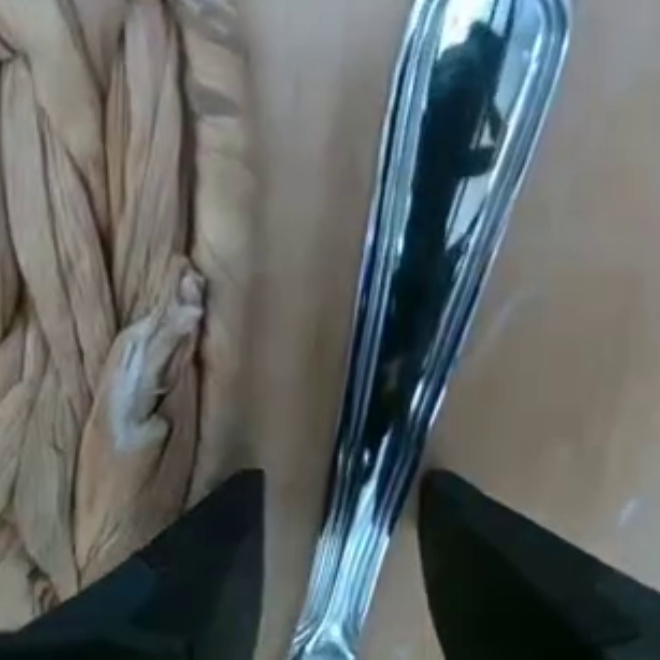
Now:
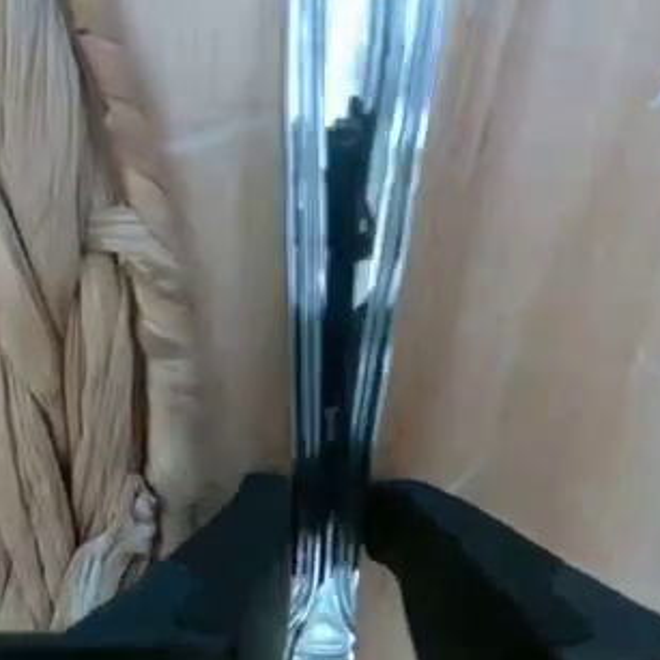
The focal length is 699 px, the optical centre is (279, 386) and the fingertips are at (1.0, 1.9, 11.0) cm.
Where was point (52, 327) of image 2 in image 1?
[94, 77]
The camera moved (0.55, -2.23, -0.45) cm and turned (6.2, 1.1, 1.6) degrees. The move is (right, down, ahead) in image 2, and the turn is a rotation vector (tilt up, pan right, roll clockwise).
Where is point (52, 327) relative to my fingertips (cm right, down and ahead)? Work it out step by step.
Same point in image 1: (94, 77)
Lens distortion: small
Corrected for the turn = (94, 77) rotated by (-6.2, -1.1, -1.6) degrees = (80, 167)
Shift in y = 167 − 327 = -160 px
Pixels from centre = 167 − 386 = -219 px
Depth = (focal length × move down − pixels from centre × move ahead) ÷ shift = (699 × (-2.23) − (-219) × (-0.45)) ÷ (-160) = (-1558.77 − 98.55) ÷ (-160) = -1657.32 ÷ (-160) = 10.4 cm
Right of the camera = (x − centre x) × depth ÷ focal length = (52 − 279) × 10.4 ÷ 699 = -3.4 cm
Down from the camera = (y − centre y) × depth ÷ focal length = (327 − 386) × 10.4 ÷ 699 = -0.9 cm
Offset = (right, down, depth) − fingertips = (-3.4, -0.9, 10.4) − (1.0, 1.9, 11.0) = (-4.4, -2.8, -0.6) cm
Would the fingertips close on that exact spot? no
